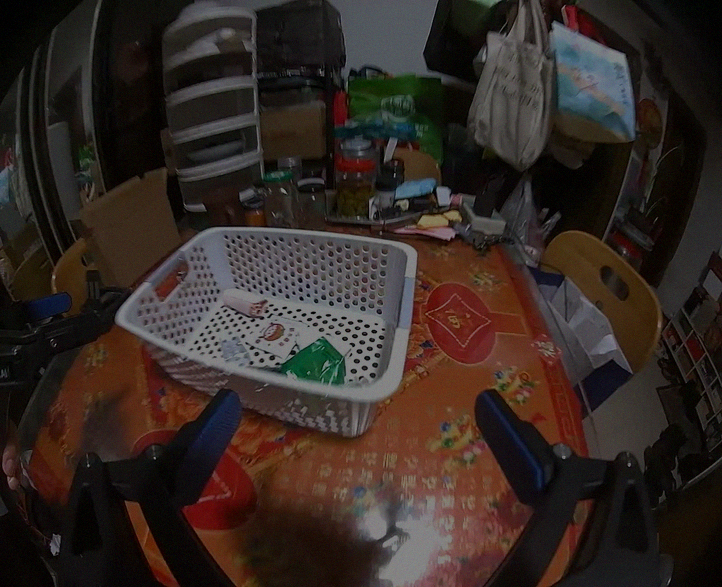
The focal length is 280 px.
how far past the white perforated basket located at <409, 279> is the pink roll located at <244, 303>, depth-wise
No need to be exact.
Around 11 centimeters
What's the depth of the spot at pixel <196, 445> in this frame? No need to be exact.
Around 7 centimeters
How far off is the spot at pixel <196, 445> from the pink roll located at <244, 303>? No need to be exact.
Around 33 centimeters
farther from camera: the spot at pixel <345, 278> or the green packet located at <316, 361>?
The spot at pixel <345, 278>
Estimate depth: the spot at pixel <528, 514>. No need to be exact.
Around 19 centimeters
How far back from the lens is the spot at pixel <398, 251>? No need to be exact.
Around 32 centimeters
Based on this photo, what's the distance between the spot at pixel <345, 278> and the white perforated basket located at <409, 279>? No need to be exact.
Around 12 centimeters
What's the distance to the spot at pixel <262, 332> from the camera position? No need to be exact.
Around 36 centimeters
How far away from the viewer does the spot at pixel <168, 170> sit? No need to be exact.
Around 88 centimeters
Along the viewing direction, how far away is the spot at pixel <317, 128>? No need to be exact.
Around 83 centimeters
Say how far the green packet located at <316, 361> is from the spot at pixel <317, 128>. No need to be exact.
Around 89 centimeters
